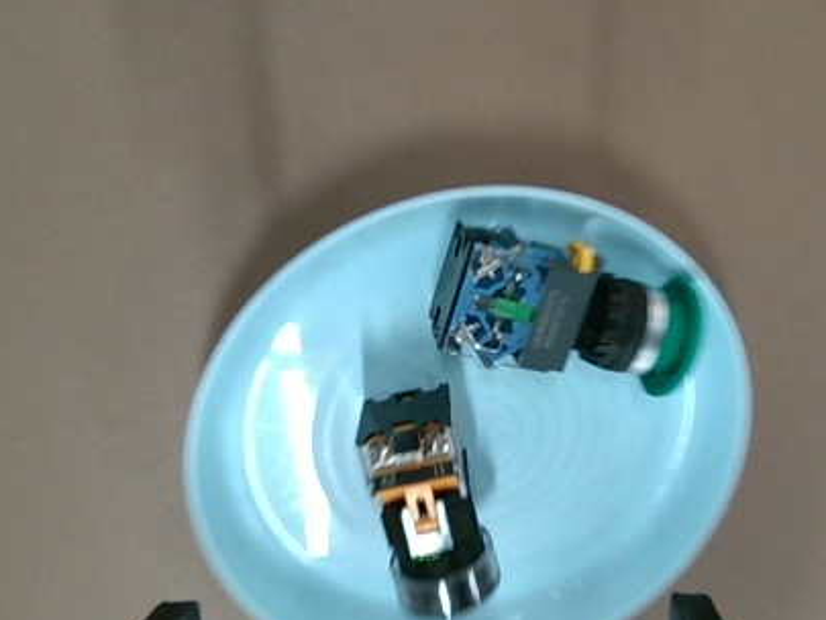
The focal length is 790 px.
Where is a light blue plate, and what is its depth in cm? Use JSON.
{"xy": [602, 480], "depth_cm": 29.6}
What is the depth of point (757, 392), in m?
0.30
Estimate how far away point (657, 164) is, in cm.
25.2
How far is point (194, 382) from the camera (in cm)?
25.0
